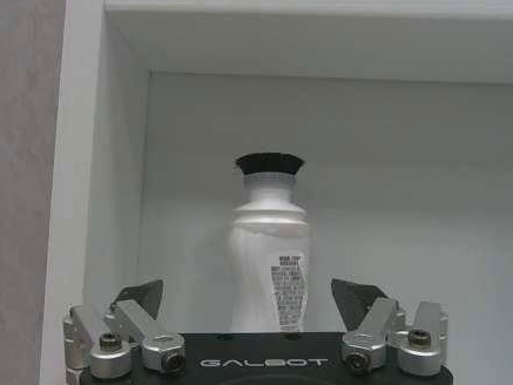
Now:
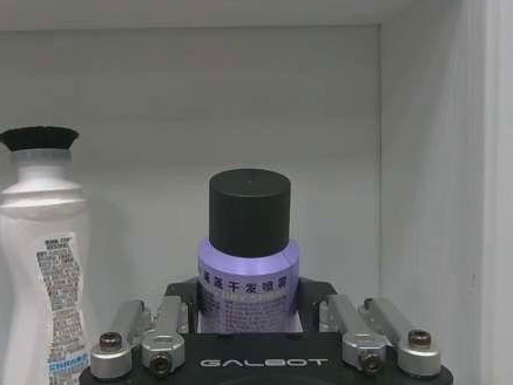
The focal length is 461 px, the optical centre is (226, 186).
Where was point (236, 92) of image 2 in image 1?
[430, 143]
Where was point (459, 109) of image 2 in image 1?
out of view
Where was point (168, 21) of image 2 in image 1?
[376, 74]
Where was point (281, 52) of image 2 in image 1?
[476, 109]
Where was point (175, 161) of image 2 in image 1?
[365, 204]
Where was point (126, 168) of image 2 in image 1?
[318, 206]
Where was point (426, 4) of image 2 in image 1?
out of view
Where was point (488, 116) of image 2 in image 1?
out of view
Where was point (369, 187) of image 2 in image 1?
out of view
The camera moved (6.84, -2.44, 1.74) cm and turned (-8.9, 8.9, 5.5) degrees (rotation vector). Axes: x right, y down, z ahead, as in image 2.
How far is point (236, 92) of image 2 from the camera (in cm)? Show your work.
Match in image 1: (430, 143)
Lens distortion: small
With the camera's turn undone = (430, 143) rotated by (8.9, -8.9, -5.5) degrees = (346, 58)
Shift in x = 346 − 236 = 110 px
Pixels from centre = 346 − 226 = 120 px
Depth = (focal length × move right − pixels from centre × move ahead) ÷ shift = (461 × 6.84 − 120 × 1.74) ÷ 110 = (3153.24 − 208.8) ÷ 110 = 2944.44 ÷ 110 = 26.8 cm
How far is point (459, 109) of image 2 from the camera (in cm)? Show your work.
Match in image 1: out of view, so can't triangulate
Depth ≈ 18.5 cm
